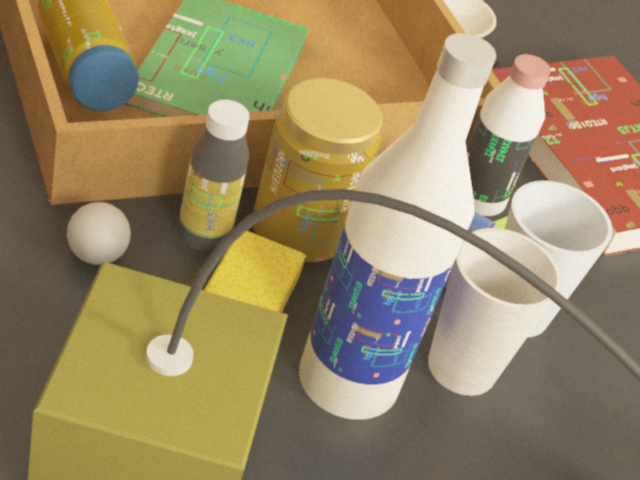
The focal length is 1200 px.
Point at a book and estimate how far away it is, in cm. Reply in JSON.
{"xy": [217, 60], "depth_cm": 109.4}
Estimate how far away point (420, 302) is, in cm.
77.9
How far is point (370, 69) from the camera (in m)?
1.163
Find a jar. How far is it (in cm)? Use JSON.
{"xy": [90, 52], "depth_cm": 96.6}
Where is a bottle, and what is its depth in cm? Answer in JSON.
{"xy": [397, 247], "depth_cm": 73.9}
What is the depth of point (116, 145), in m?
0.924
